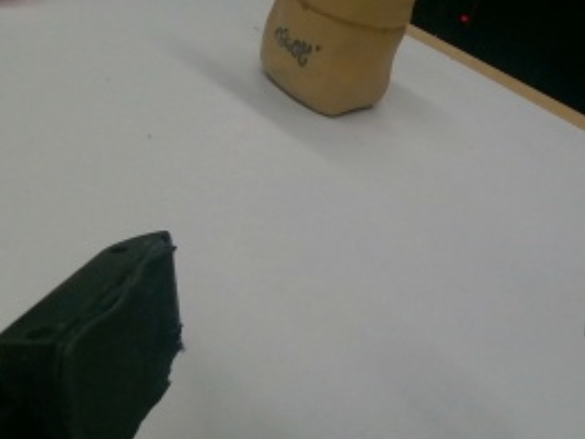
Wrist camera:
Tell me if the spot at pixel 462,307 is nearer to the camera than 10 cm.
No
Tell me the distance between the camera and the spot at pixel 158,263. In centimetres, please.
~8.6 cm
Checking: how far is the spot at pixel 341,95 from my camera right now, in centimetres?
~28.7 cm
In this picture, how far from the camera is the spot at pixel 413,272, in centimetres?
~20.7 cm
